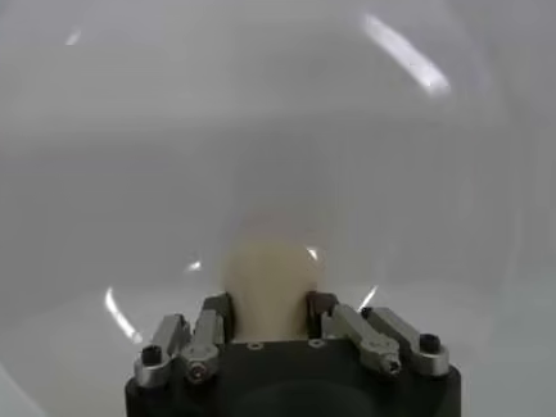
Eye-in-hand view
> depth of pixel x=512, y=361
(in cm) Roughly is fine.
Close to 29 centimeters.
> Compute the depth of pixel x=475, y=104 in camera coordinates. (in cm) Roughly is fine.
27 centimeters, roughly.
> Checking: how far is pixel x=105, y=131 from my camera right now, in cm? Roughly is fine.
It's about 24 centimeters away.
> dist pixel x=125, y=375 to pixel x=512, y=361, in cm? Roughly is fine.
I'd say 25 centimeters.
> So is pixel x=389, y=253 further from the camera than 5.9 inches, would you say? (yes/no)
Yes.
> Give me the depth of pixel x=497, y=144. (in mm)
Approximately 275 millimeters.
